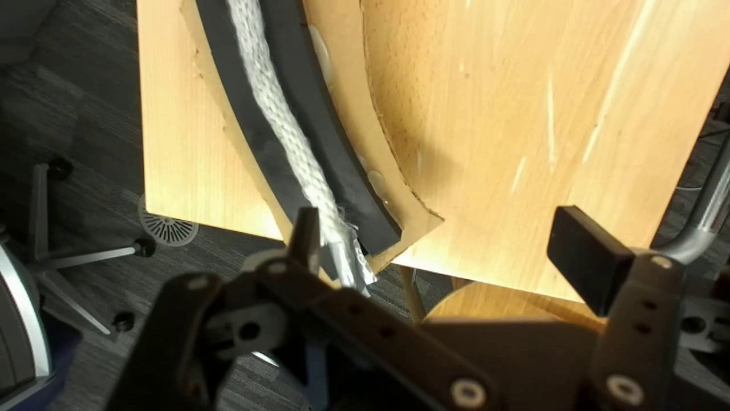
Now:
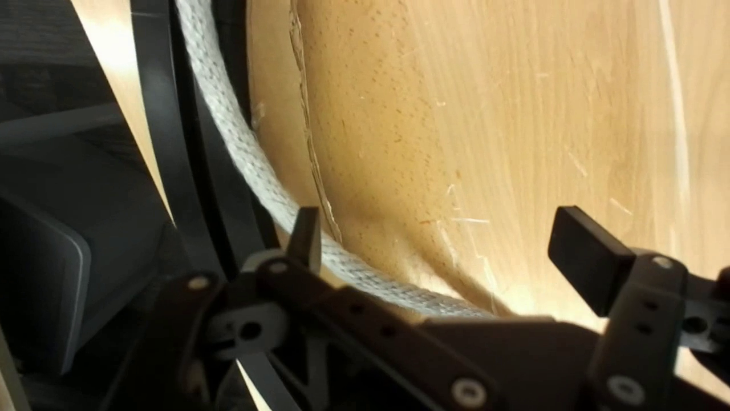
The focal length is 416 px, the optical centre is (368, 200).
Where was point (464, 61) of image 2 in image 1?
out of view
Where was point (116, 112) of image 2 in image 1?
out of view
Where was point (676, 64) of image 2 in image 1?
out of view
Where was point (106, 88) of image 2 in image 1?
out of view
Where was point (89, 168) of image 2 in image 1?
out of view
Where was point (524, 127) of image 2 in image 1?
out of view
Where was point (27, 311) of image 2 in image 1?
out of view
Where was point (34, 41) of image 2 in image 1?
out of view
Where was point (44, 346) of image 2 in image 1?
out of view
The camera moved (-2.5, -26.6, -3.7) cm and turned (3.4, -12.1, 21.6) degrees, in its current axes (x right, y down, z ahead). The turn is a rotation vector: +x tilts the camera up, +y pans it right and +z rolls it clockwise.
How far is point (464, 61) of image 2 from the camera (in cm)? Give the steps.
Match in image 1: out of view, so can't triangulate
Depth by eye ≈ 27.7 cm
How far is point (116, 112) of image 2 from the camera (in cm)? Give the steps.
Match in image 1: out of view, so can't triangulate
Depth by eye ≈ 115.3 cm
